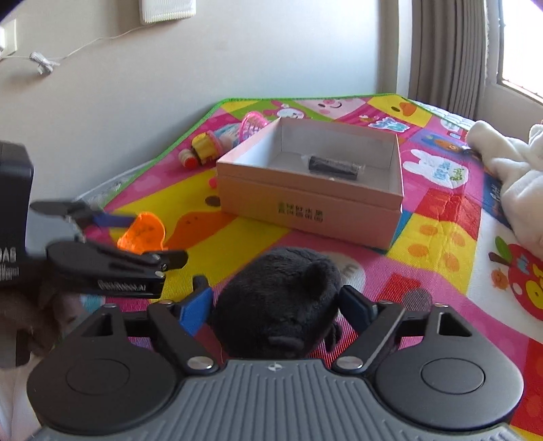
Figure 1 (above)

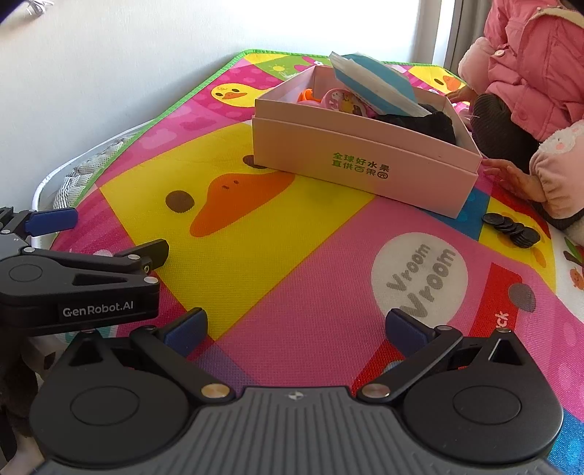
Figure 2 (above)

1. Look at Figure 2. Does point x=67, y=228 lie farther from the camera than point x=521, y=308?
yes
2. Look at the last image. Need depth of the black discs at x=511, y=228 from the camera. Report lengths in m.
0.200 m
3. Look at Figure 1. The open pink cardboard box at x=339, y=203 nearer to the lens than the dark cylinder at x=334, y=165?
yes
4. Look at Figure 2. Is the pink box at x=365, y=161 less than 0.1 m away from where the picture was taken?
no
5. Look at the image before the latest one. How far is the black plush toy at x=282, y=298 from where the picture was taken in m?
0.113 m
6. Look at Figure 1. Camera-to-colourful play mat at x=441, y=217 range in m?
0.267 m
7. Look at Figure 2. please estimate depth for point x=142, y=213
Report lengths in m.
0.198 m
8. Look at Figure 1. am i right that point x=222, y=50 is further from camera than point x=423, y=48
no
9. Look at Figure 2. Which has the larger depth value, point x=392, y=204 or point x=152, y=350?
point x=392, y=204
